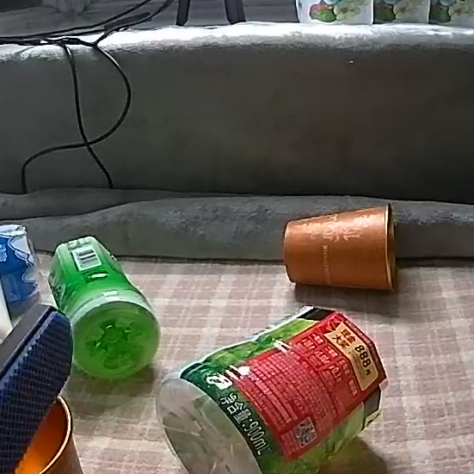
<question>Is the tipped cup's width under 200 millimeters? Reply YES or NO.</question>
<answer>YES</answer>
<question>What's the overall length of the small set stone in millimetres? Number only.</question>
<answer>No small set stone visible</answer>
